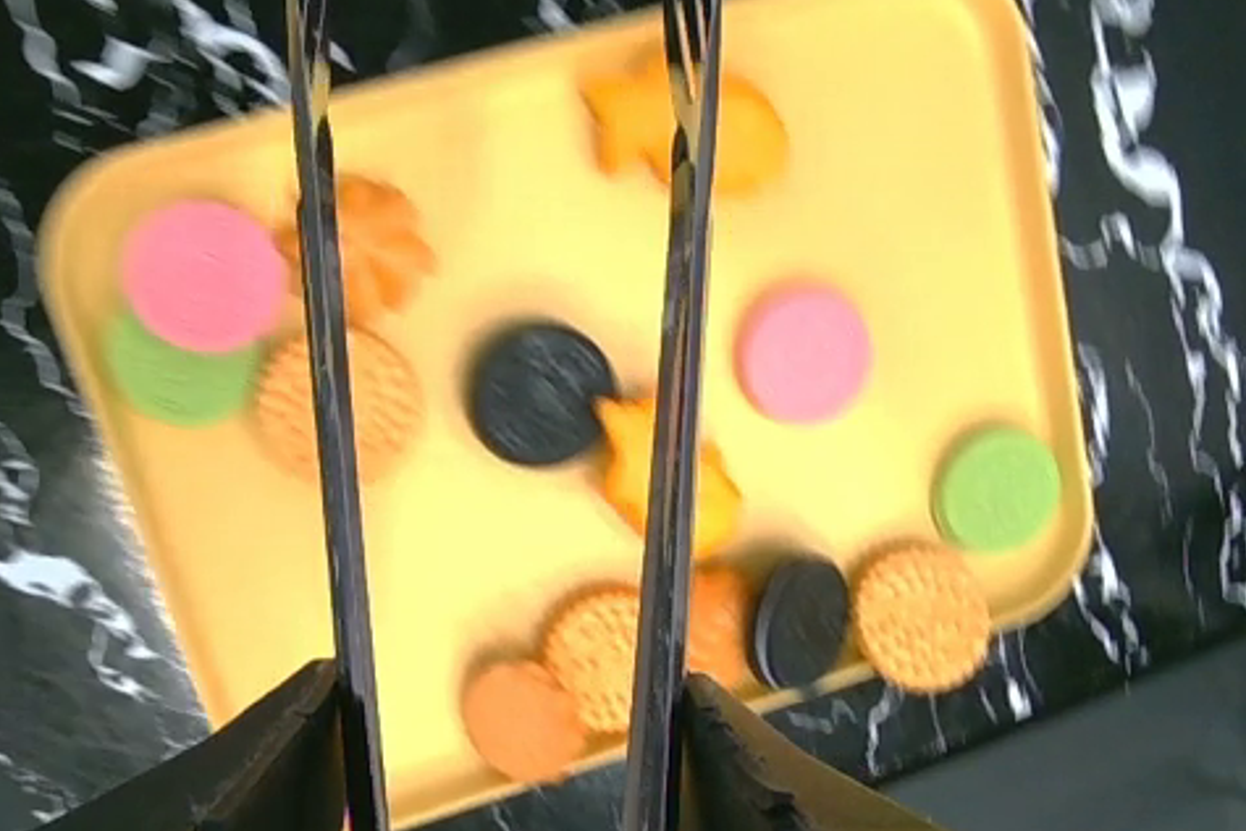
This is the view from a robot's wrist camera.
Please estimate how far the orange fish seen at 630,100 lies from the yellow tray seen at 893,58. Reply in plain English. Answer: Approximately 9.1 cm.
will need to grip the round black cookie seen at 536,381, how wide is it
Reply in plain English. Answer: 4.0 cm wide.
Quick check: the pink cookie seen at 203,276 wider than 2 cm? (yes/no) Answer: Yes
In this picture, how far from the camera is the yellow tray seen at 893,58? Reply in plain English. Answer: 32.3 cm.
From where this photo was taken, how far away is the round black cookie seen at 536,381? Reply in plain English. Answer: Depth: 31.5 cm.
